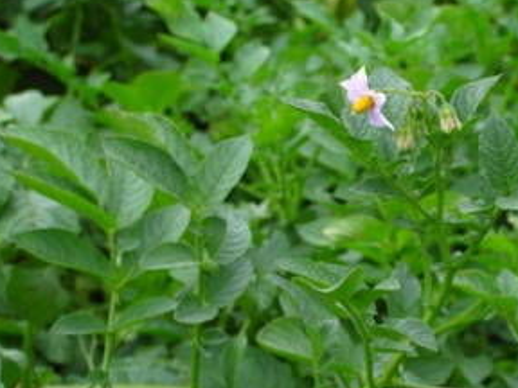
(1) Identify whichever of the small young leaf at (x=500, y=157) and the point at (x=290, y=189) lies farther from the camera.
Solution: point at (x=290, y=189)
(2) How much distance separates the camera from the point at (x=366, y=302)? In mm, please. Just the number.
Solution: 755
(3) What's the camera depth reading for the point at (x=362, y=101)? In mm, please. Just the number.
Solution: 768
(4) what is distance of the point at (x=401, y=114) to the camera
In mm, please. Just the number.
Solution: 774
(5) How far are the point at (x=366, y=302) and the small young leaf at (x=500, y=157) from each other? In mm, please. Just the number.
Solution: 72
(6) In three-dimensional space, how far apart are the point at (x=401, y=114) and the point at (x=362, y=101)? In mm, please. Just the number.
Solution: 16
